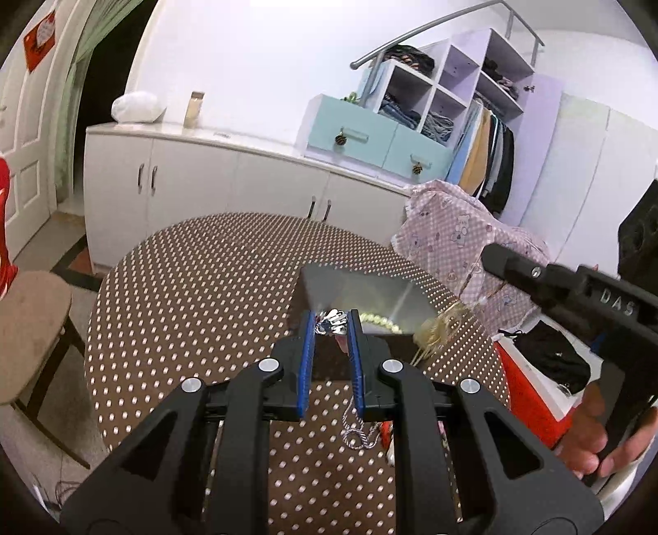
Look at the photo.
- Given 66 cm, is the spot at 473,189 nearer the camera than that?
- no
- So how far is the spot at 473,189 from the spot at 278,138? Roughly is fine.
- The Euclidean distance from the spot at 473,189 to the spot at 278,138 measures 110 cm.
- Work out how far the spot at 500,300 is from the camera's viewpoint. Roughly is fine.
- The spot at 500,300 lies at roughly 93 cm from the camera.
